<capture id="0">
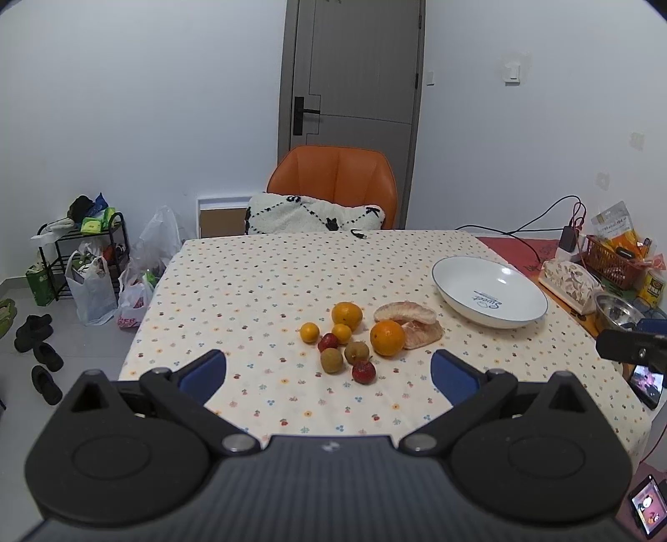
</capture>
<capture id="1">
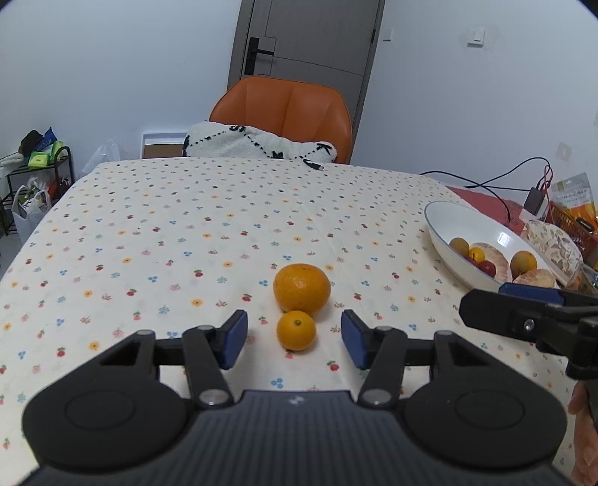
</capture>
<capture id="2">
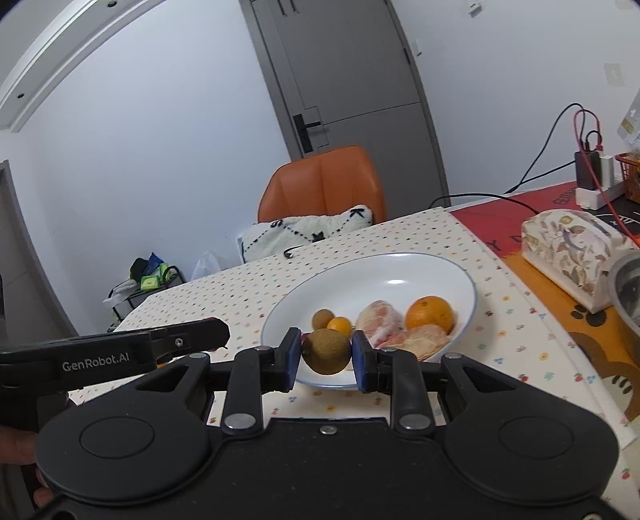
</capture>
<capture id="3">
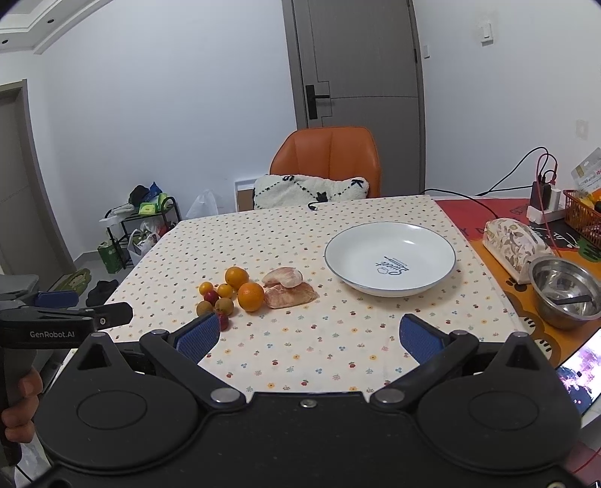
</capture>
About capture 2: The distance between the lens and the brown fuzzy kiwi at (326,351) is 12.2cm.
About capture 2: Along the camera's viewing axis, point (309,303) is 33.6cm out.
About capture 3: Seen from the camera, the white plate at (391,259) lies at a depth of 45.7cm.
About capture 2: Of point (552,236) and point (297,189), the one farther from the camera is point (297,189).
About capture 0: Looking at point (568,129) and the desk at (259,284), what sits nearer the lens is the desk at (259,284).
